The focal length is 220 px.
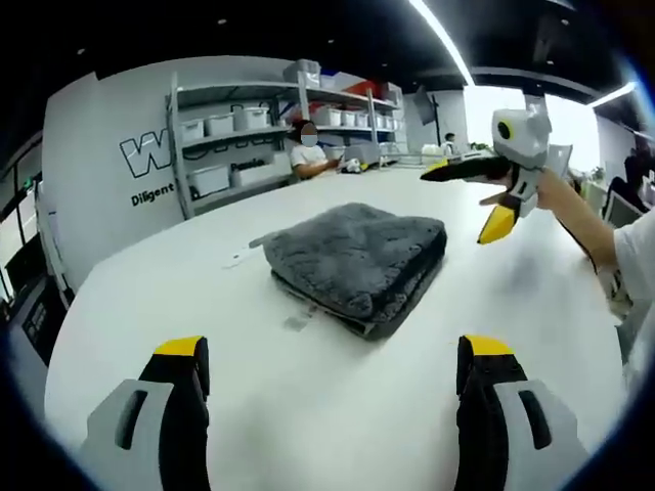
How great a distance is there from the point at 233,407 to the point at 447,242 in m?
0.352

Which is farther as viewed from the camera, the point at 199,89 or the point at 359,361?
the point at 199,89

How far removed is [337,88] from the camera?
334.3 cm

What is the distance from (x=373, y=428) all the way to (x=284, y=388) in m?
0.073

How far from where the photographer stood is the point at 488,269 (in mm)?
232

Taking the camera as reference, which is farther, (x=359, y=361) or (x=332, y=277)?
(x=332, y=277)

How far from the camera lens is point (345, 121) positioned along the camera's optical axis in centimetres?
283.0

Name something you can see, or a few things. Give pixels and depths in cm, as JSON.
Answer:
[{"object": "white table", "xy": [308, 409], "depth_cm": 11.8}, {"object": "seated person", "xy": [308, 153], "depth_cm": 203.6}, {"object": "dark grey plush towel", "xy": [353, 261], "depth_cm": 20.5}]

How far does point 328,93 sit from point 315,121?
0.465 metres

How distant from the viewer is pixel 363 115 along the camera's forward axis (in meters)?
3.121

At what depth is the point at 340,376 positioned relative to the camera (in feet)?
0.469

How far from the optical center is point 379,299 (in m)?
0.165

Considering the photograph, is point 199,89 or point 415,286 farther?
point 199,89

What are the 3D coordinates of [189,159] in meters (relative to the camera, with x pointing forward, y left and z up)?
(1.936, 1.598, 0.966)

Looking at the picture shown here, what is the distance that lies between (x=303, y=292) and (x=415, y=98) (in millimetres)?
2571

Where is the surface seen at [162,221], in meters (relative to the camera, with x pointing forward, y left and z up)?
(1.856, 1.868, 0.255)

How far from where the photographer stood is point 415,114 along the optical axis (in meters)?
4.875

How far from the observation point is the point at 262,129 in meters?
1.925
